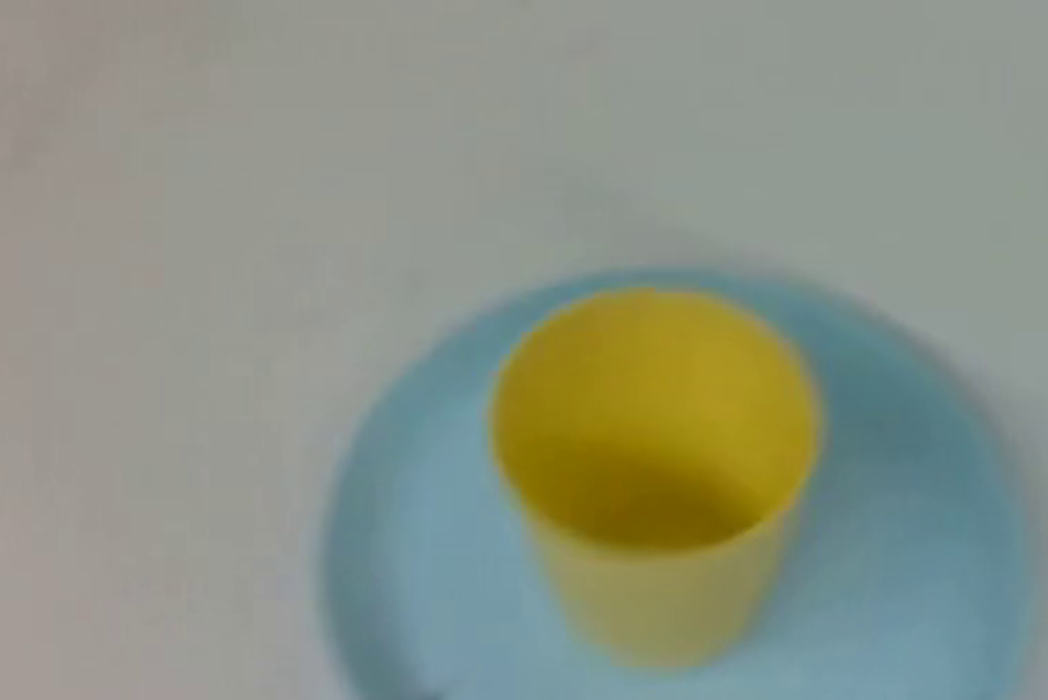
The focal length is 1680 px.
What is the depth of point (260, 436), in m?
0.47
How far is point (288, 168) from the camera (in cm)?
52.2
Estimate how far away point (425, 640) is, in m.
0.44
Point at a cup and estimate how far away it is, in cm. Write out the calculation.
Position in the image: (653, 411)
Opposite edges: (599, 294), (745, 626)
Size in the image = √((745 − 599)² + (626 − 294)²) = 363 px
Physical size ≈ 9.2 cm
Distance = focal length × physical size / size in the image = 1680 × 9.2 / 363 = 42.6 cm
